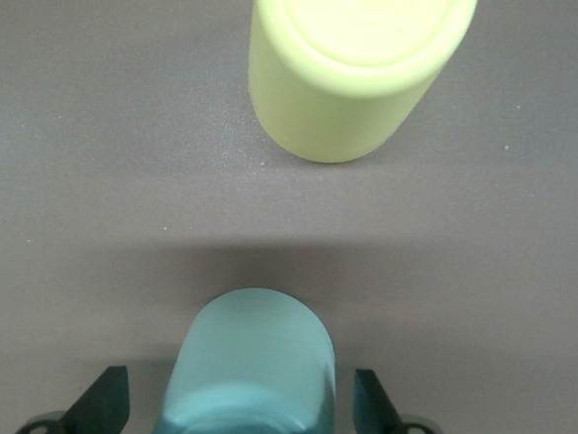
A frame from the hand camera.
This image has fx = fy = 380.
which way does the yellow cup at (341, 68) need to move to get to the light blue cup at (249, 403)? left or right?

left

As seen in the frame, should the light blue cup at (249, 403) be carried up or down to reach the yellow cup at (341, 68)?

up

